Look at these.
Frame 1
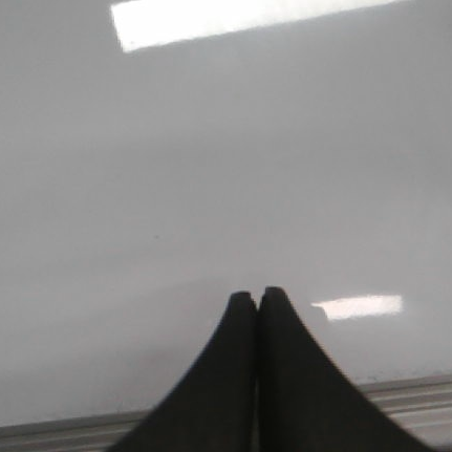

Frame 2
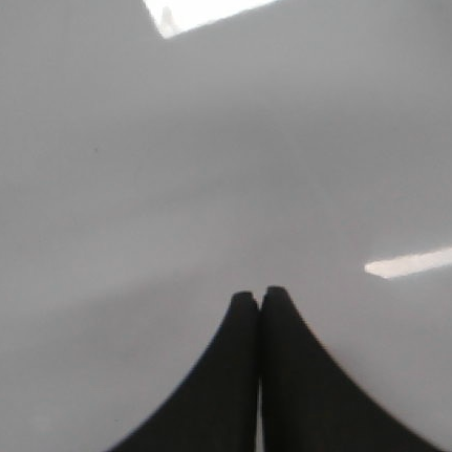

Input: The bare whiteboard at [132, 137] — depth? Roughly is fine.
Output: 196 mm.
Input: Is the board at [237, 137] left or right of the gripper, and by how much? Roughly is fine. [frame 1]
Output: Left 7 mm.
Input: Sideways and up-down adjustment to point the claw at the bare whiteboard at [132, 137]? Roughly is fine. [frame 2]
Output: Left 48 mm, up 20 mm.
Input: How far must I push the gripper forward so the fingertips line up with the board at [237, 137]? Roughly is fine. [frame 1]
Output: 62 mm.
